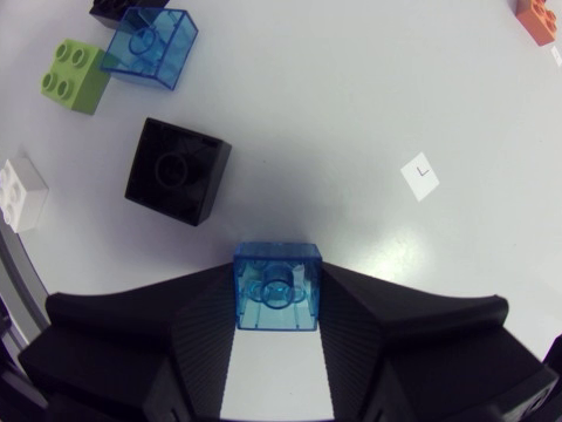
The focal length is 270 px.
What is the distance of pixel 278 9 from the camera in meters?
0.098

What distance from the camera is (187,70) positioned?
10.2 cm

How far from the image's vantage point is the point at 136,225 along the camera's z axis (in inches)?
4.47

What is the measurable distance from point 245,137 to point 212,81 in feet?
0.098

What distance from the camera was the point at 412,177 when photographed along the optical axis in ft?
0.363

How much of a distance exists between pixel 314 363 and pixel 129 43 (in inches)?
6.94

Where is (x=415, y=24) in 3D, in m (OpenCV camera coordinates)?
(0.069, -0.094, 0.098)

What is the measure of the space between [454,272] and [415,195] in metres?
0.052

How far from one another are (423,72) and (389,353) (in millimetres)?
121

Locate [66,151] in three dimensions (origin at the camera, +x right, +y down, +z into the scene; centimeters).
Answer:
(-11.7, -3.0, 10.7)

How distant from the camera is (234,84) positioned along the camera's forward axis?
0.341 feet

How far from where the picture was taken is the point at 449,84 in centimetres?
10.3

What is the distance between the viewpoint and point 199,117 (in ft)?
0.348

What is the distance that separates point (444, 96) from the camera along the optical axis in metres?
0.104

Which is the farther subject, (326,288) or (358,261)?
(358,261)

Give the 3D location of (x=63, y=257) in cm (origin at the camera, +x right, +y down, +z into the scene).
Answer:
(-12.8, 2.9, 11.7)

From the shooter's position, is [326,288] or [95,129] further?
[95,129]

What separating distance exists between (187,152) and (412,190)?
97 millimetres

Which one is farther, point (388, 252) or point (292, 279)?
point (388, 252)

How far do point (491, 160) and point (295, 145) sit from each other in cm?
10.8

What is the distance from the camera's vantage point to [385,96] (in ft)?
0.344
